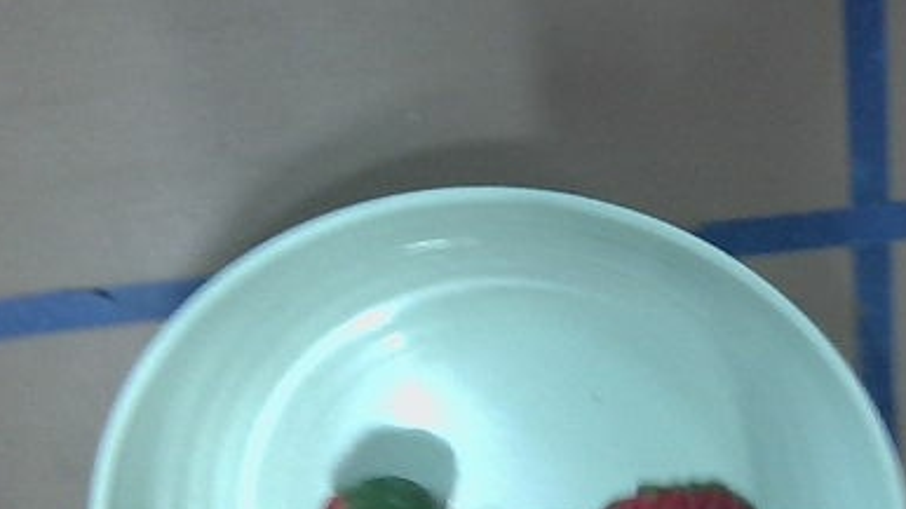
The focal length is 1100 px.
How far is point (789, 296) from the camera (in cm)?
27.3
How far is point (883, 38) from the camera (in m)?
0.252
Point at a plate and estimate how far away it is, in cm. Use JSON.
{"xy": [531, 353], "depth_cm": 27.0}
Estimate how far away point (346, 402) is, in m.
0.272
